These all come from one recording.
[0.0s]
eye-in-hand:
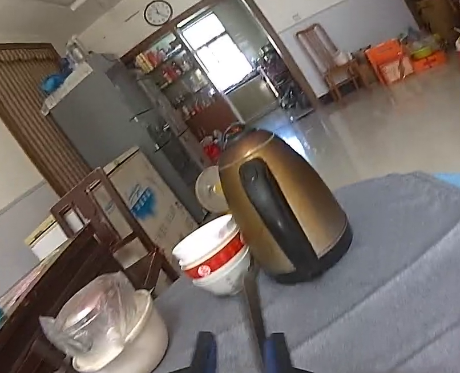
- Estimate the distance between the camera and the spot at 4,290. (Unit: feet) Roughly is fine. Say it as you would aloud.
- Five feet
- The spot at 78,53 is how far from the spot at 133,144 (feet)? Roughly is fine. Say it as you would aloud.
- Three feet
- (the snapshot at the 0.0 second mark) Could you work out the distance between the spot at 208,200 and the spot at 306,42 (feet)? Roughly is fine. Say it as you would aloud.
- Nine feet
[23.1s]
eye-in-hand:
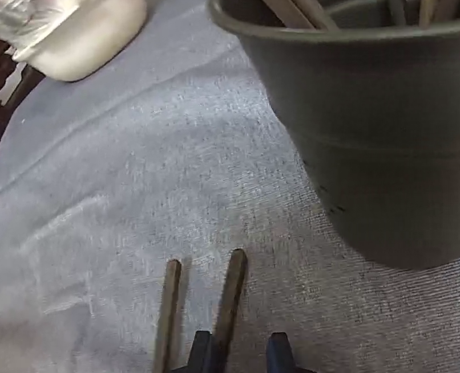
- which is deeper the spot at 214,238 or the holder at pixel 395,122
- The spot at 214,238
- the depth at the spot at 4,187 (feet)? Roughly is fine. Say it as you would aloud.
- One foot
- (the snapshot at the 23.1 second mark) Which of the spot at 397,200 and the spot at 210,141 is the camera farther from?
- The spot at 210,141
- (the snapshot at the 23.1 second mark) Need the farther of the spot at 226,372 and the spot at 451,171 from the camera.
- The spot at 226,372
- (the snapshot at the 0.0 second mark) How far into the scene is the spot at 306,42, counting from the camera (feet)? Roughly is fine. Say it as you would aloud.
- Fourteen feet
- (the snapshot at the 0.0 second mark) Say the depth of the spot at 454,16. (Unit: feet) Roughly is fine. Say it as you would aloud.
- Eleven feet
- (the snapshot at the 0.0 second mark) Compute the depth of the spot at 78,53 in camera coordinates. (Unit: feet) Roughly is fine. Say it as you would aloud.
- Nine feet
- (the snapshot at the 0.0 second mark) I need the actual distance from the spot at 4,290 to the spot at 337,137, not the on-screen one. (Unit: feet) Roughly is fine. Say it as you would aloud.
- Nine feet
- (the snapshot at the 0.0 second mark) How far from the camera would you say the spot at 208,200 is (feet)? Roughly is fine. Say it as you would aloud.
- Nine feet
